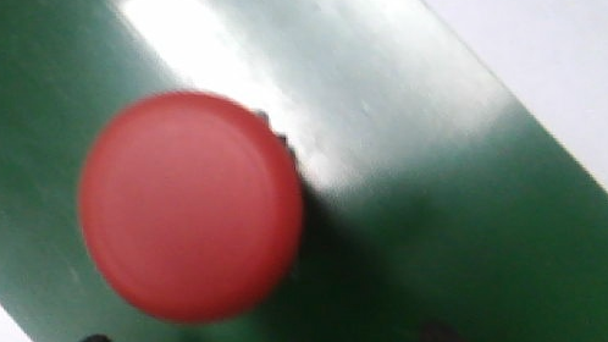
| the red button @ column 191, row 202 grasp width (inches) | 1.6 |
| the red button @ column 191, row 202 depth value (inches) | 4.1 |
